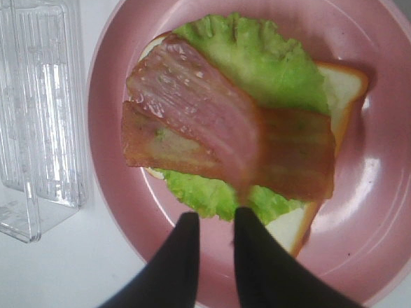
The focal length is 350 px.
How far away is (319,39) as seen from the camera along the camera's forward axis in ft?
0.573

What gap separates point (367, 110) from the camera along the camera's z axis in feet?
0.565

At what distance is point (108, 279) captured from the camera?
31.7cm

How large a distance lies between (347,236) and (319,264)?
24mm

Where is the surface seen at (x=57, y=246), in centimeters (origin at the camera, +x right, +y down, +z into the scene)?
(-14.4, 8.9, 34.6)

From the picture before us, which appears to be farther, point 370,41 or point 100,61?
point 100,61

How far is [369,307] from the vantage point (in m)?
0.167

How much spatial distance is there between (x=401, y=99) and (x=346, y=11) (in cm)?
4.7

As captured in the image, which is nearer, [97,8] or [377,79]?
[377,79]

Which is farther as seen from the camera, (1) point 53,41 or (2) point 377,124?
(1) point 53,41

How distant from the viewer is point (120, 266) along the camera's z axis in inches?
12.00

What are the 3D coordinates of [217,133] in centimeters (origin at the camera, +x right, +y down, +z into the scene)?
(0.6, -1.1, 18.9)

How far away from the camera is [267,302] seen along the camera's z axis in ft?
0.225

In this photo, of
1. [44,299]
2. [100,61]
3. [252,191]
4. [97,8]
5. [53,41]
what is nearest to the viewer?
[252,191]

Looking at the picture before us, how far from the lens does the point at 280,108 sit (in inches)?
6.58

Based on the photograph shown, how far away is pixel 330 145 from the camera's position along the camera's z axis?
0.512 ft

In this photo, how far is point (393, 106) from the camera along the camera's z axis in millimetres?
162

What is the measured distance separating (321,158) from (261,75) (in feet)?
0.164

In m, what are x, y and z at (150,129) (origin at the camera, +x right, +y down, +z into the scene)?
(-0.033, -0.014, 0.209)

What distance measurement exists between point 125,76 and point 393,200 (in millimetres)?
175

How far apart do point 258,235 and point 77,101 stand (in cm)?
23.2

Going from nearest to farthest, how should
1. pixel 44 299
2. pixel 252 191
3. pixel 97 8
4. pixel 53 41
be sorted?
pixel 252 191
pixel 97 8
pixel 53 41
pixel 44 299

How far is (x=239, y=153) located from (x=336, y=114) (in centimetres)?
5.1
